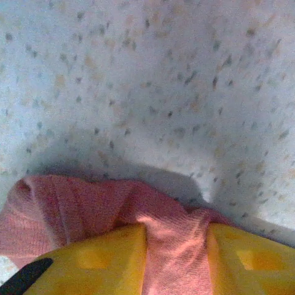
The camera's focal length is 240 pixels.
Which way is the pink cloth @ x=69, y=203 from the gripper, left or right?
left
